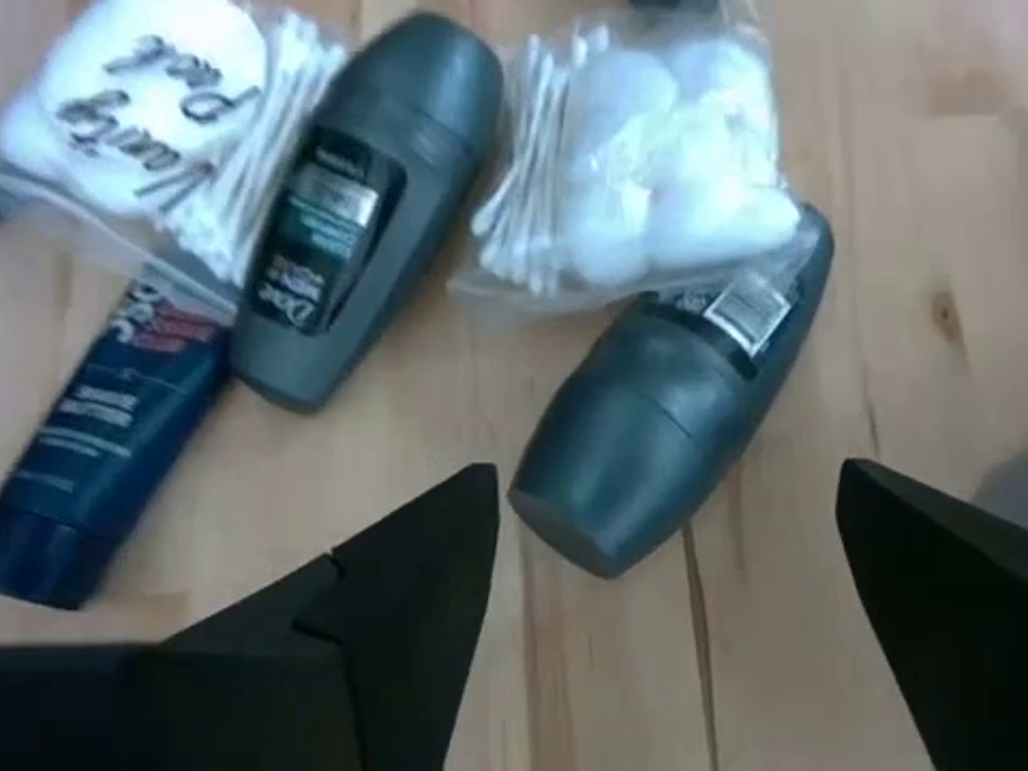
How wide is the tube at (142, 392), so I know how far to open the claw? 3.0cm
